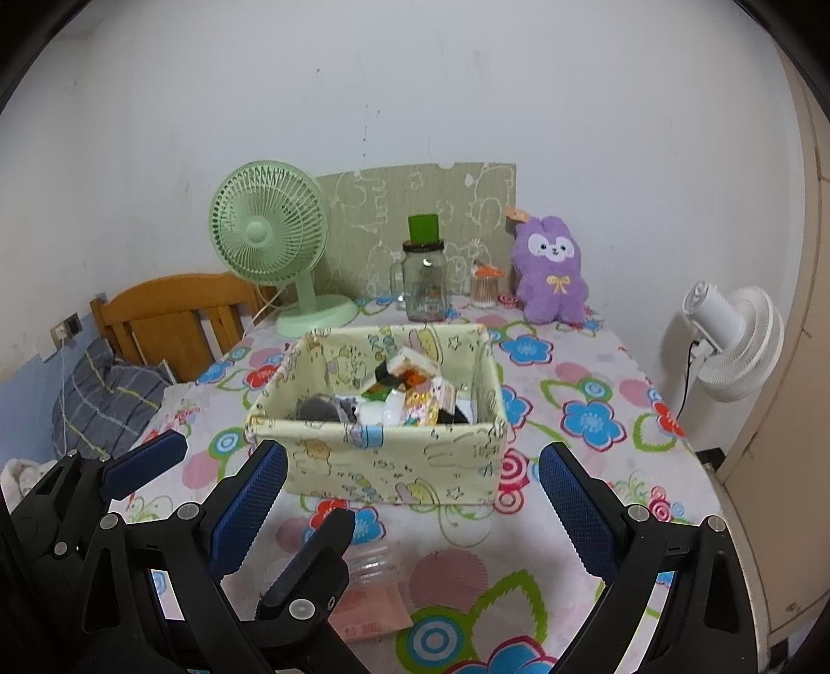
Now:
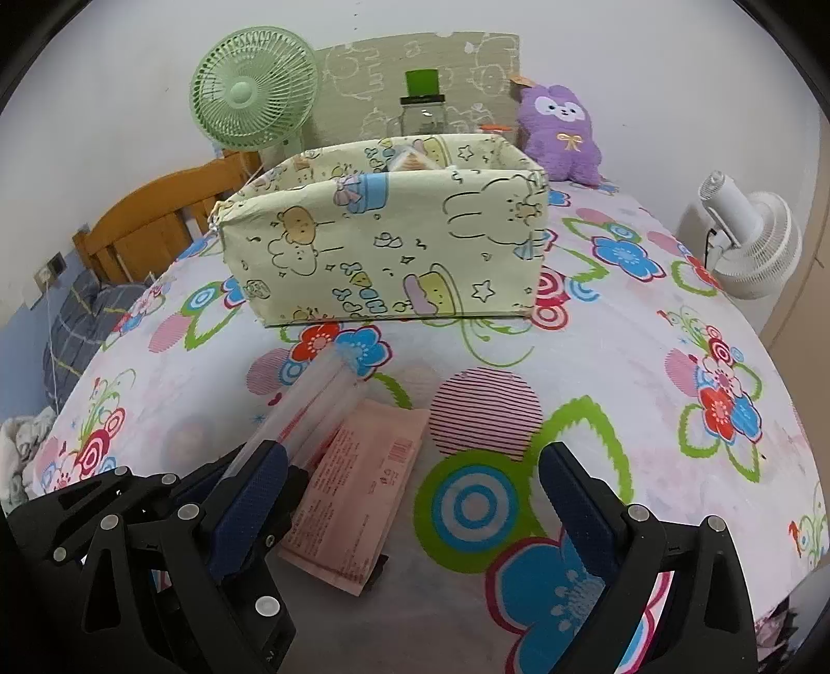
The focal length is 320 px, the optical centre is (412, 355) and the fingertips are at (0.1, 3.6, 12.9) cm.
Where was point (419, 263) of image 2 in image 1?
[406, 477]
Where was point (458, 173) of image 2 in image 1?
[435, 431]
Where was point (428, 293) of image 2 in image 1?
[413, 493]
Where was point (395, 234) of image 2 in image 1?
[388, 461]
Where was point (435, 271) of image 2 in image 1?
[418, 482]
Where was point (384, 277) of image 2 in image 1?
[381, 483]
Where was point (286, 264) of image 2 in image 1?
[307, 467]
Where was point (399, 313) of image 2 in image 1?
[392, 501]
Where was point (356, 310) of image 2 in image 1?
[359, 497]
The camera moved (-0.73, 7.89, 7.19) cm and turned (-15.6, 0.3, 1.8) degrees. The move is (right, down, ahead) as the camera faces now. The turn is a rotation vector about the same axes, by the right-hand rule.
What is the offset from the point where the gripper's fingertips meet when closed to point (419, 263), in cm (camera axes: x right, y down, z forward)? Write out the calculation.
In image 1: (406, 477)
Lens distortion: too large to triangulate
Estimated depth ≈ 17.3 cm
Right of the camera = (x - centre x) · depth / focal length = (419 - 412) · 17.3 / 320 = 0.4 cm
Down from the camera = (y - centre y) · depth / focal length = (263 - 355) · 17.3 / 320 = -5.0 cm
From the fingertips = (right, down, depth) - fingertips = (0.4, -5.0, 17.3) - (0.1, 3.6, 12.9) = (0.3, -8.6, 4.4) cm
Between the fingers? no
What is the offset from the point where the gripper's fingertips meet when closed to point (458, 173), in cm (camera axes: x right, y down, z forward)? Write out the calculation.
In image 1: (435, 431)
Lens distortion: too large to triangulate
Estimated depth ≈ 13.3 cm
Right of the camera ≈ 2.2 cm
Down from the camera ≈ -8.6 cm
From the fingertips = (right, down, depth) - fingertips = (2.2, -8.6, 13.3) - (0.1, 3.6, 12.9) = (2.1, -12.2, 0.4) cm
Between the fingers? no
